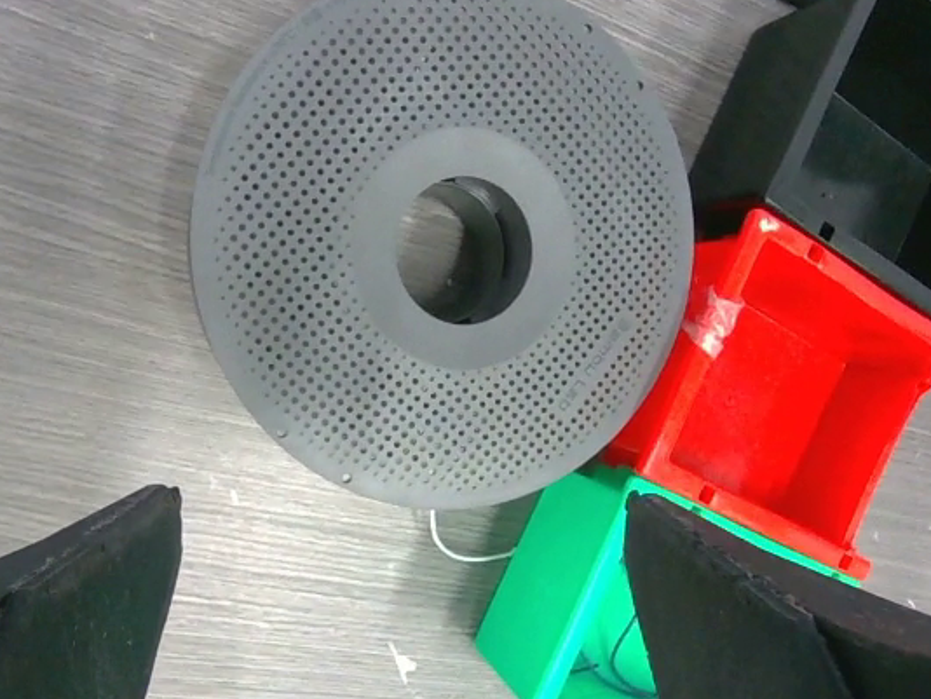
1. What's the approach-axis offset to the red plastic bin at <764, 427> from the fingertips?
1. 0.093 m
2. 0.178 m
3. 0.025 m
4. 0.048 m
2.
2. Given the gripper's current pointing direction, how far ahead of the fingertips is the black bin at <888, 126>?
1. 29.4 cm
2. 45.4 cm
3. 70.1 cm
1.
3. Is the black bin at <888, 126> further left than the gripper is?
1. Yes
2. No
2.
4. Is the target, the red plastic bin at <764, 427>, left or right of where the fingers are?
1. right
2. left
1.
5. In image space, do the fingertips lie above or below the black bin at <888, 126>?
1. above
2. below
2.
